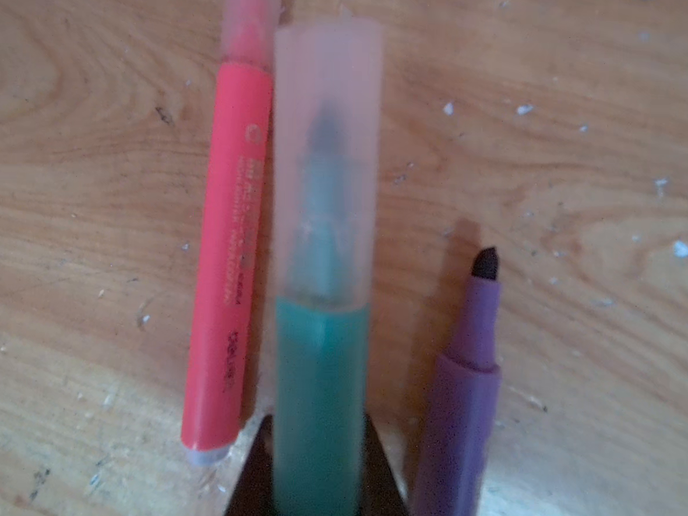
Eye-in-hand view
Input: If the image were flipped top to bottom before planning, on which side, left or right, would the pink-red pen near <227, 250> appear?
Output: Left.
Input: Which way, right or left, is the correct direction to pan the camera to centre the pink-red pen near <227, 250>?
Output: Left.
